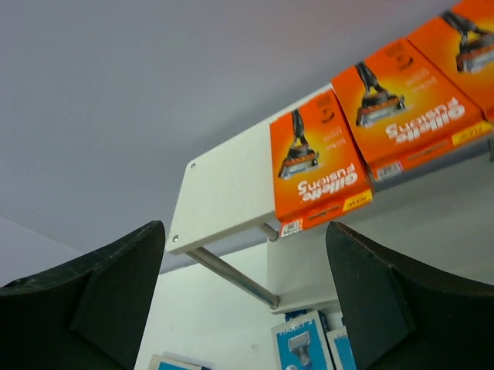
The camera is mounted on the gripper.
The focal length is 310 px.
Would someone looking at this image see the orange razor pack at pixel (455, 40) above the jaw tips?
Yes

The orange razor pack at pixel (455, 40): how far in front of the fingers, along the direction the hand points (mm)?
Around 234 mm

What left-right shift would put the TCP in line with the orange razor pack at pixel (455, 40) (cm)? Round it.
Right by 22 cm

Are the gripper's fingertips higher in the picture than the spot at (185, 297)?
Yes

